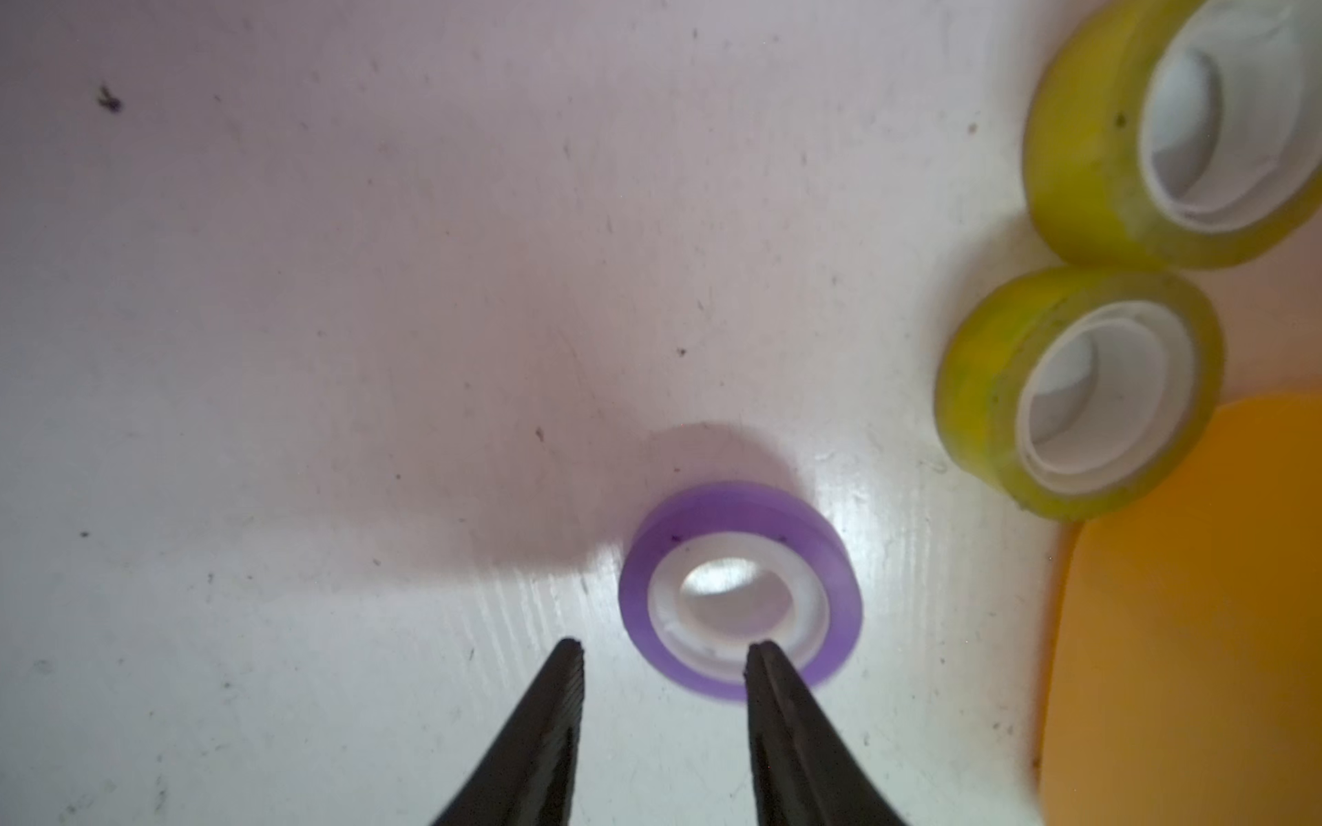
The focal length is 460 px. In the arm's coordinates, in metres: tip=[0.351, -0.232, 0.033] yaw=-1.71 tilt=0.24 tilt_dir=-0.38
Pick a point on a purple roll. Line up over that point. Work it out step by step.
Purple roll: pixel (727, 523)
Going straight down, the gripper lands at: (658, 624)
Offset right in the picture ≈ 0.015 m
Offset up in the picture ≈ 0.024 m
Picture right, in the arm's axes = (cos(yaw), sin(yaw)) = (cos(-1.71), sin(-1.71)) = (-0.139, -0.990)
Picture up, in the arm's axes = (-sin(yaw), cos(yaw)) = (0.990, -0.139)
Move = offset right · picture right + offset up · picture up = 0.015 · (-0.139, -0.990) + 0.024 · (0.990, -0.139) = (0.022, -0.018) m
New position = tip + move = (0.351, -0.232) + (0.022, -0.018) = (0.373, -0.250) m
Distance to move = √(0.022² + (-0.018)²) = 0.028 m
Lined up before the move (within 0.02 m)? 0.028 ≥ 0.02, so no
